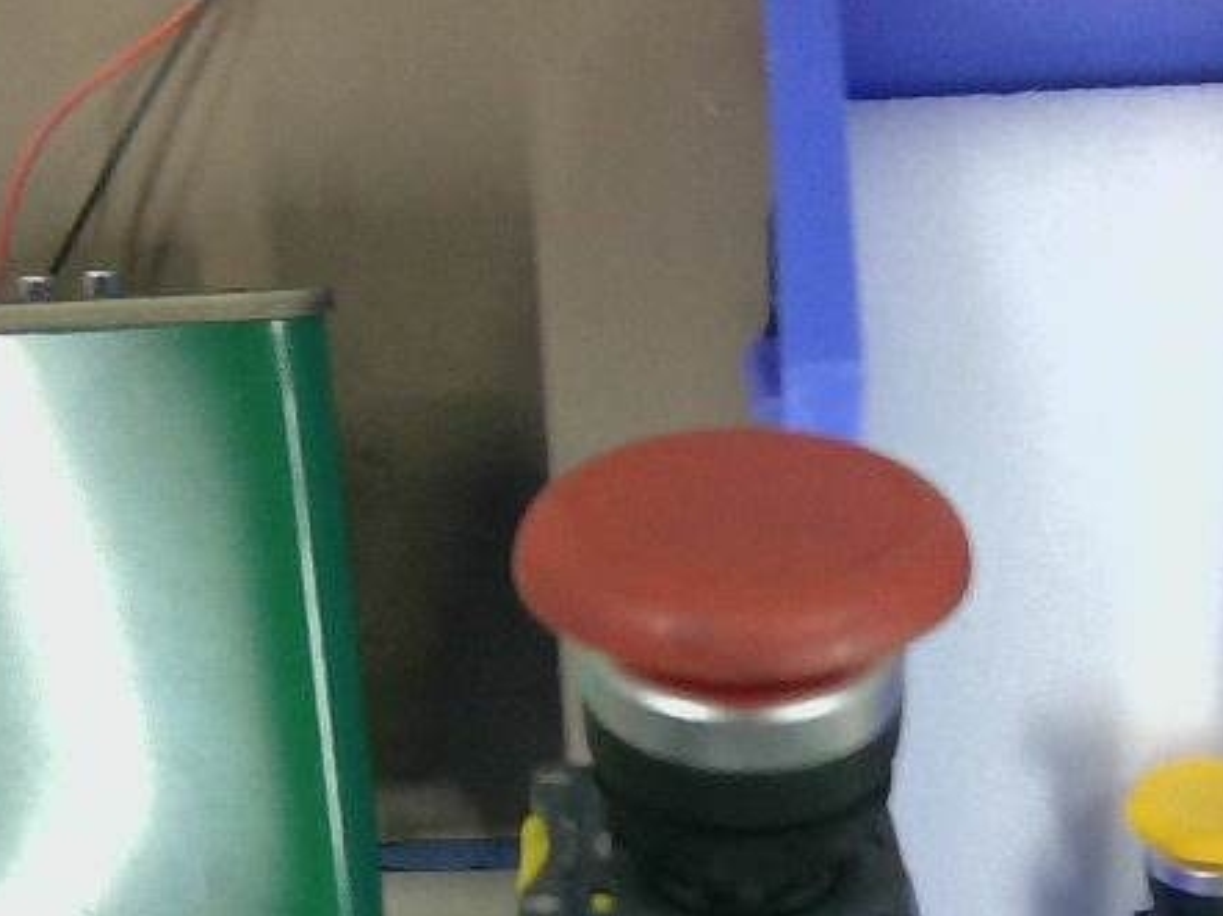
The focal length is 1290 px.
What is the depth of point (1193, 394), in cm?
28.5
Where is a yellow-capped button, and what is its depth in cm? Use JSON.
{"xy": [1213, 814], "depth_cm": 28.8}
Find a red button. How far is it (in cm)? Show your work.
Location: (745, 560)
Edge pixels: (516, 560), (969, 560)
Size in pixels = 969 - 516 = 453 px
Real size ≈ 4.6 cm
Distance = focal length · real size / size in pixels = 1290 · 4.6 / 453 = 13.1 cm
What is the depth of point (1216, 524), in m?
0.292
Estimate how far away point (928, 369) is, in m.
0.286
